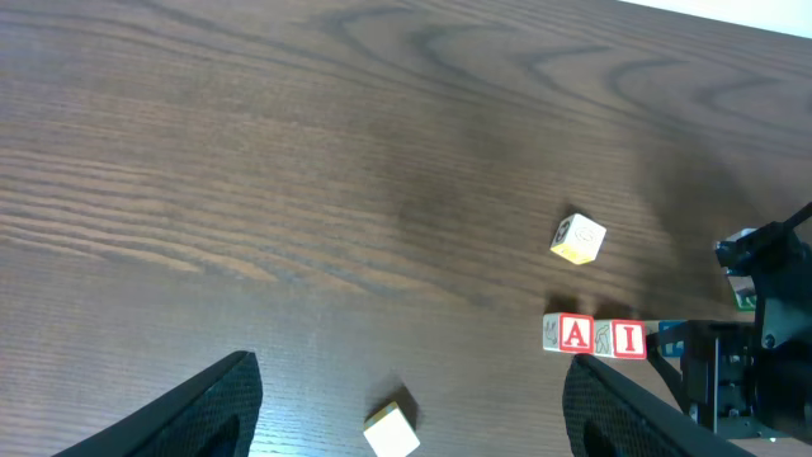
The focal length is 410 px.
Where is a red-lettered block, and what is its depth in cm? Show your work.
Position in the image: (567, 334)
Endpoints: (544, 331), (593, 334)
Apparent size = √((593 − 544)² + (334 − 331)²) = 49 px
Physical size ≈ 3.8 cm
Depth = focal length × physical size ÷ apparent size = 410 × 3.8 ÷ 49 = 31.8 cm
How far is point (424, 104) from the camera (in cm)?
39.2
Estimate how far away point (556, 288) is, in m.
0.36
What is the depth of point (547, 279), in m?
0.37
